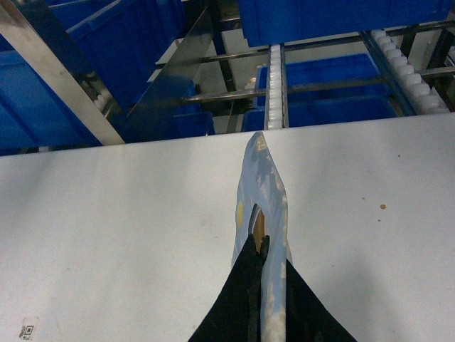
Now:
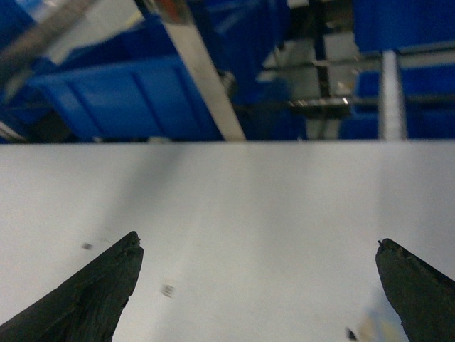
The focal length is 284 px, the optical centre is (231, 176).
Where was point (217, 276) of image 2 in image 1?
[87, 301]
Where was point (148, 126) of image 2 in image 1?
[15, 135]
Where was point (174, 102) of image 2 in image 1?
[41, 106]
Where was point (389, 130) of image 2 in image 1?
[271, 120]
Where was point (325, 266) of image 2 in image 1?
[202, 269]
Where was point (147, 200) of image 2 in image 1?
[8, 224]
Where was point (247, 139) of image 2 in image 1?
[124, 141]
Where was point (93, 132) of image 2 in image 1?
out of view
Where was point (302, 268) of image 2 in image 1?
[179, 275]
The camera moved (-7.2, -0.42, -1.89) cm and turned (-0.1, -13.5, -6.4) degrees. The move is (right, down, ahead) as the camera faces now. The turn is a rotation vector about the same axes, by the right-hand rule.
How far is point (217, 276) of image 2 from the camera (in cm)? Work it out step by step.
In image 1: (87, 301)
Lens distortion: small
Corrected for the turn = (87, 301) rotated by (0.1, 13.5, 6.4) degrees = (152, 278)
Parallax in x = 152 - 217 = -65 px
Pixels from centre = 152 - 231 = -79 px
Depth = (focal length * move right - pixels from centre * move ahead) / parallax = (284 * (-7.2) - (-79) * (-1.89)) / (-65) = (-2044.8 - 149.31) / (-65) = -2194.11 / (-65) = 33.8 cm
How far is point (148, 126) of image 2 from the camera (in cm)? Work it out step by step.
In image 1: (15, 135)
Lens distortion: small
Corrected for the turn = (15, 135) rotated by (0.1, 13.5, 6.4) degrees = (111, 122)
Parallax in x = 111 - 148 = -37 px
Pixels from centre = 111 - 231 = -120 px
Depth = (focal length * move right - pixels from centre * move ahead) / parallax = (284 * (-7.2) - (-120) * (-1.89)) / (-37) = (-2044.8 - 226.8) / (-37) = -2271.6 / (-37) = 61.4 cm
